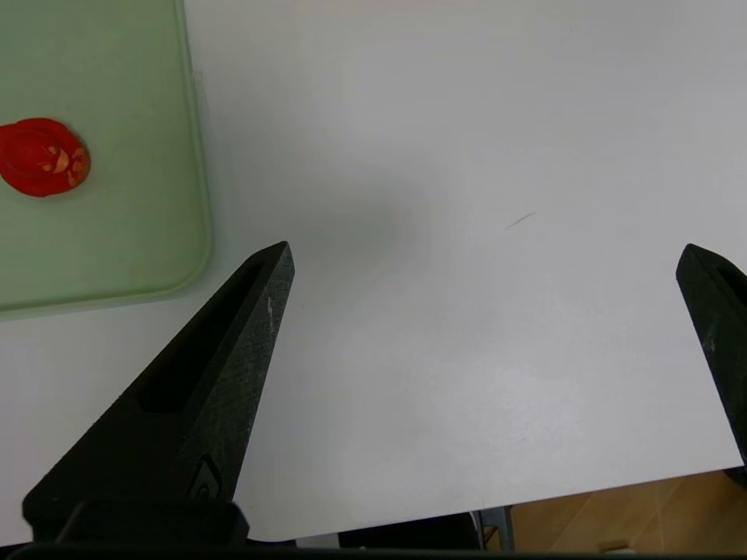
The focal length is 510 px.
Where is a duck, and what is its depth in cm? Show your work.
Pixel: (35, 155)
Opposite edges: (26, 119), (47, 196)
Size in pixels = √((47 − 26)² + (196 − 119)²) = 80 px
True size ≈ 4.6 cm
Distance = focal length × true size ÷ size in pixels = 510 × 4.6 ÷ 80 = 29.3 cm
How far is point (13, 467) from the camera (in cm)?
31.3
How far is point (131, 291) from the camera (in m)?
0.318
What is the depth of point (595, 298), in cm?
34.4
